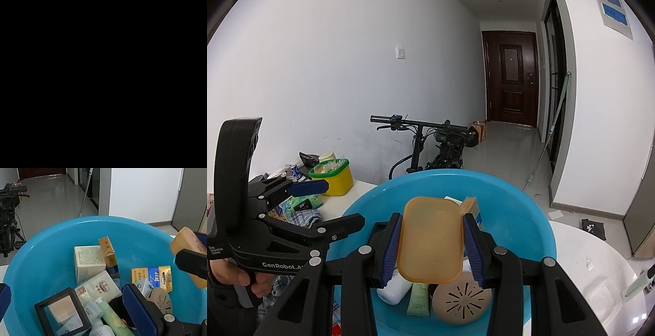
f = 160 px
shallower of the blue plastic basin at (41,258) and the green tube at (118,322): the green tube
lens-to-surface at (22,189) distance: 69.7 cm
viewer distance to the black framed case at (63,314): 22.2 cm
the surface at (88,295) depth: 27.4 cm
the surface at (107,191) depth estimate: 149.9 cm
